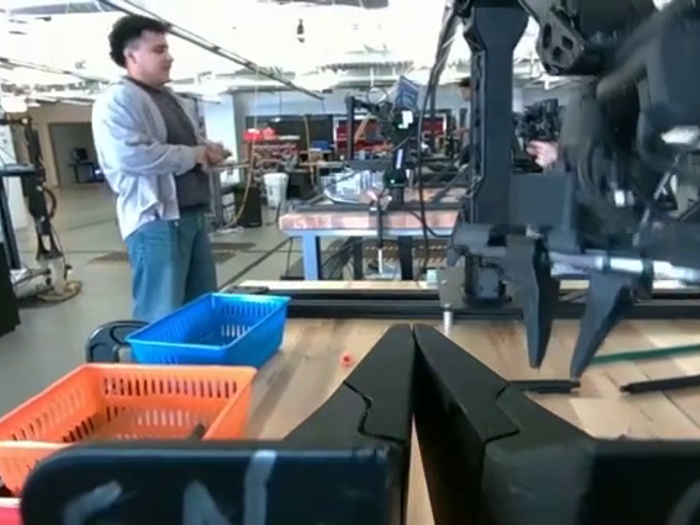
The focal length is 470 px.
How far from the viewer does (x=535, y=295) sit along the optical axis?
14.16 inches

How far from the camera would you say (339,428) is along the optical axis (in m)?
0.061

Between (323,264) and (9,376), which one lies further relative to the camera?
(9,376)

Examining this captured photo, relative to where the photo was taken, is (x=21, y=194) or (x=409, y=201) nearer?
(x=409, y=201)

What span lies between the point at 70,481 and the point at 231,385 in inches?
14.49

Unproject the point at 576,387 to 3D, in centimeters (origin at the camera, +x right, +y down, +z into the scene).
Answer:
(21.5, 11.8, 43.4)

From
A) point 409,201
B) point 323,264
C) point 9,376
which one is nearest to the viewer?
point 409,201

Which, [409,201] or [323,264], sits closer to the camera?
[409,201]

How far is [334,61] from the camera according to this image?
14.846 feet

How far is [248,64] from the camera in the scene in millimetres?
4591

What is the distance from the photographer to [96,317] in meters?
3.184

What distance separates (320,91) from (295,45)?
0.466 m

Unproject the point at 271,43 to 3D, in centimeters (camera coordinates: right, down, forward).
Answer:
(-73.7, -209.0, 454.4)

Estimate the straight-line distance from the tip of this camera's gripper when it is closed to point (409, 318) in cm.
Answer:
53.4

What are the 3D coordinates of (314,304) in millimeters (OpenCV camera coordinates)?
(-49, 58, 661)

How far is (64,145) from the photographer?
4975 millimetres

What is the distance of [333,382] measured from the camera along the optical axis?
0.473 meters

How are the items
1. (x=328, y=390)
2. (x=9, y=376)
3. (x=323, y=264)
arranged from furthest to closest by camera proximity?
(x=9, y=376)
(x=323, y=264)
(x=328, y=390)

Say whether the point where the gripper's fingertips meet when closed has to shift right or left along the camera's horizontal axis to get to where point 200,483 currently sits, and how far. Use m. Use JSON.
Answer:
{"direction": "left", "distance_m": 0.027}

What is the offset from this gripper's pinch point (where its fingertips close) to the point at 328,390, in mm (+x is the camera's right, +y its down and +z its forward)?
(-36, 104, 351)

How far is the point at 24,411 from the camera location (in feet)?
1.112

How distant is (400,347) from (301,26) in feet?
16.149

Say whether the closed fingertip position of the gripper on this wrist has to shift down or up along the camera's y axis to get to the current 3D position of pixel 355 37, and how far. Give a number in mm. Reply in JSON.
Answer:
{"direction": "up", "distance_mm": 2134}

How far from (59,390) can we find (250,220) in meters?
4.956

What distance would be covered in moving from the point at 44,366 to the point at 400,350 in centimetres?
294.0

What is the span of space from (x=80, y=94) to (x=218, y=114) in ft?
4.505

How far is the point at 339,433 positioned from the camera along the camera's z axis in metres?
0.060
